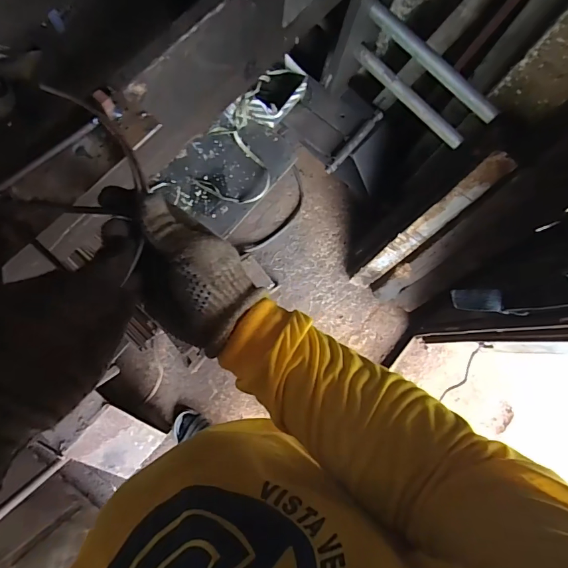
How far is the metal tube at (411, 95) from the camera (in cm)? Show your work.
Endpoints: (356, 49), (459, 144)
Physical span: about 25.7 cm
Span in the image = sqrt((459 - 356)^2 + (144 - 49)^2) = 140 px
Focal length: about 410 px
Depth = focal length * physical span / span in the image = 410 * 25.7 / 140 = 75.3 cm
